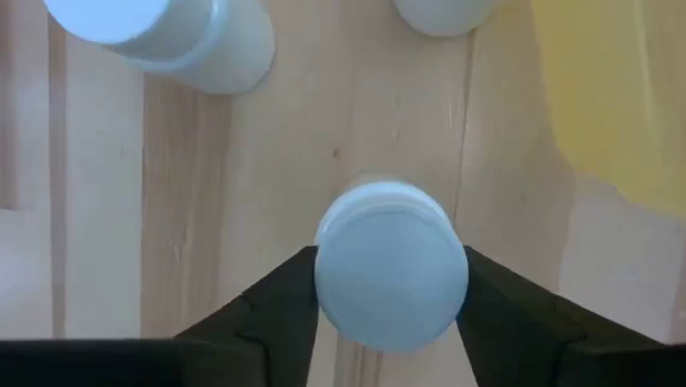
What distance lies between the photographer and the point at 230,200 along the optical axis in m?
0.166

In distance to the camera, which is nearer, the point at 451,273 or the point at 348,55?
the point at 451,273

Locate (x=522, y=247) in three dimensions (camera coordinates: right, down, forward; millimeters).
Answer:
(72, 21, 154)

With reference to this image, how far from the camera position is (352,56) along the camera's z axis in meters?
0.154

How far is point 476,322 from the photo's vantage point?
8.6 cm

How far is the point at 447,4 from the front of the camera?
0.116 metres

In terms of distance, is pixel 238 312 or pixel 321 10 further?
pixel 321 10

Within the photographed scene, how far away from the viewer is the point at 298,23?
15.5 cm

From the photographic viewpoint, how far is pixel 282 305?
7.0cm

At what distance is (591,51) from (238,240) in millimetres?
157

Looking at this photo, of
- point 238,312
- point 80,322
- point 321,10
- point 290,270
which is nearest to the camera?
point 238,312

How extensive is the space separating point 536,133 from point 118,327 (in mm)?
198

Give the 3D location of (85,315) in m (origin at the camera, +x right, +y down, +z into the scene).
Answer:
(-0.118, 0.056, 0.180)

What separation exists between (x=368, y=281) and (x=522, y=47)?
0.369ft

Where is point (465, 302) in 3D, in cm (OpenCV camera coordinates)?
(2.9, 2.6, 9.1)

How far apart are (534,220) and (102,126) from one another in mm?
185

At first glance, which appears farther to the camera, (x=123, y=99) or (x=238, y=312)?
(x=123, y=99)

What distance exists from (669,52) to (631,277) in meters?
0.086

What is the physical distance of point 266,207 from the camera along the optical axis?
0.541 ft

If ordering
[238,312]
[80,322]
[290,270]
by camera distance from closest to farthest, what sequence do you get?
[238,312] → [290,270] → [80,322]

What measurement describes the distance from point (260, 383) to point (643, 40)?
17.1cm

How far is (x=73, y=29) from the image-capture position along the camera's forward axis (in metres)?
0.093

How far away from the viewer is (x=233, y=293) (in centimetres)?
17.1
